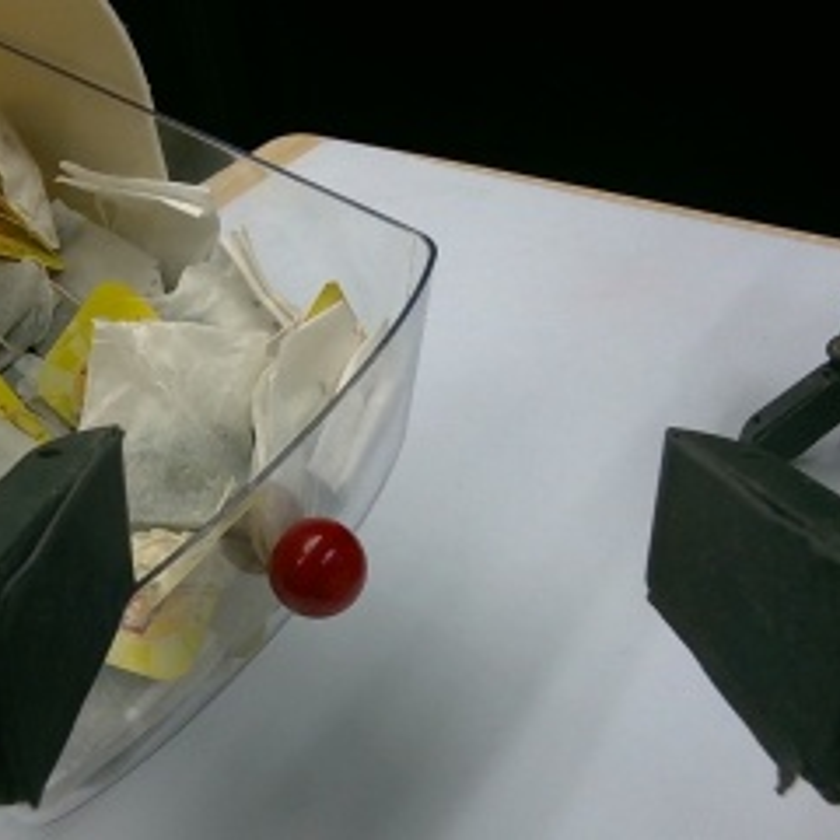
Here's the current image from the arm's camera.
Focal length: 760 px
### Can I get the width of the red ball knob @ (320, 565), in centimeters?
1.6 cm.

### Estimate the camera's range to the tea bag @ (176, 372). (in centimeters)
15.4 cm.

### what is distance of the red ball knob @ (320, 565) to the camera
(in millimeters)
128 mm.

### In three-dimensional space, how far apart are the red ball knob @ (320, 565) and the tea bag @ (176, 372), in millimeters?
52 mm.

